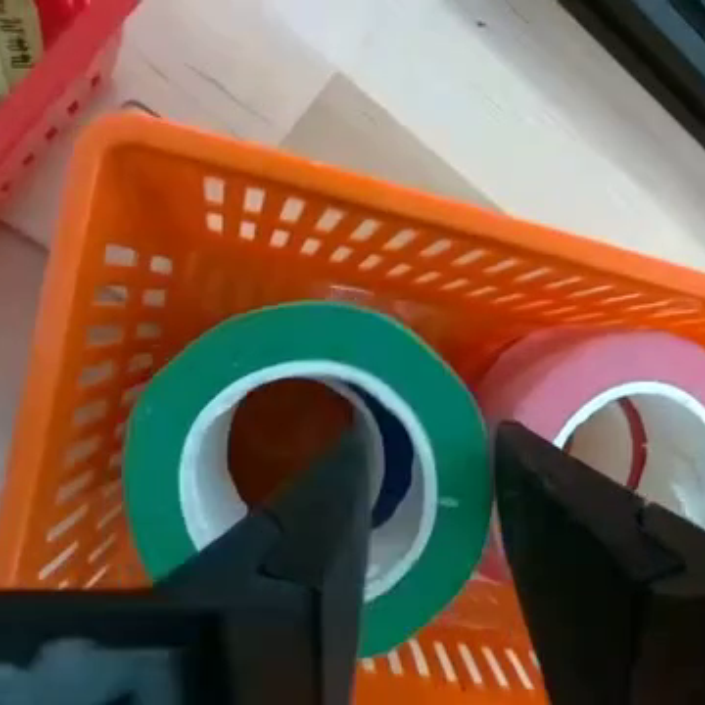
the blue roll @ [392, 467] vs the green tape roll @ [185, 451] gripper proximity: the blue roll
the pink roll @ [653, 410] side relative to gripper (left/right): right
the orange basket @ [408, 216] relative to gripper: left by 1 cm, then up by 4 cm, then forward by 1 cm
